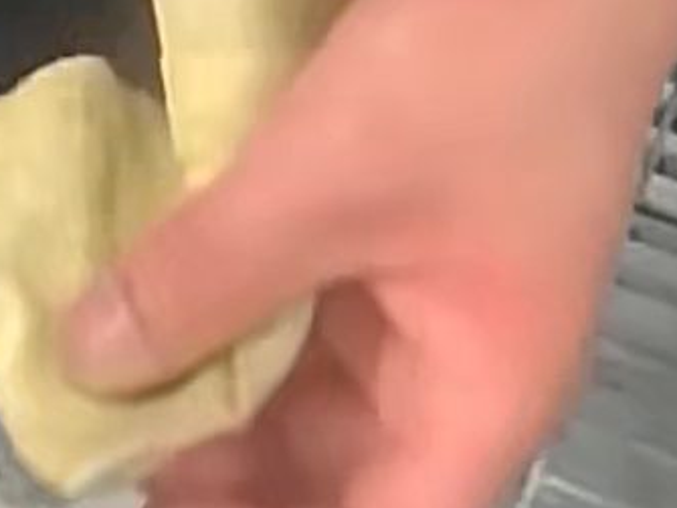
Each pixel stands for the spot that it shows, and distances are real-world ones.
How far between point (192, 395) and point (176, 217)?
0.096 ft

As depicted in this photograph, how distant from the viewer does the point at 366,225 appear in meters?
0.246

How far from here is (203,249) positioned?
250 millimetres

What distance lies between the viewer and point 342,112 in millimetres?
249

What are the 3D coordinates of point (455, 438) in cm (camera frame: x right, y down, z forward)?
(1.9, 3.1, 25.9)

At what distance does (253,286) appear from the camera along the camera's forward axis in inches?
9.75

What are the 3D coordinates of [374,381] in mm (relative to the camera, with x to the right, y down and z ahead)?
(6, 23, 283)

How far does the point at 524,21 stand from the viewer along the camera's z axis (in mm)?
248

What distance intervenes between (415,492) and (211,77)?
7.9 centimetres

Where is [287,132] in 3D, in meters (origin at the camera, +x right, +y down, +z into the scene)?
(-0.008, -0.020, 0.250)

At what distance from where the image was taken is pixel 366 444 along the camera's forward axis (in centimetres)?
28.1

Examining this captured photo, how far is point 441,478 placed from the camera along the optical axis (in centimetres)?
26.0

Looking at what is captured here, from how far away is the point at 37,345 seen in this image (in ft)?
0.858

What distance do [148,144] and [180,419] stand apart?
85 millimetres

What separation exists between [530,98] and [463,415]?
53 millimetres

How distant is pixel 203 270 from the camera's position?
0.249 meters

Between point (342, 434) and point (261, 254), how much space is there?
0.164 ft
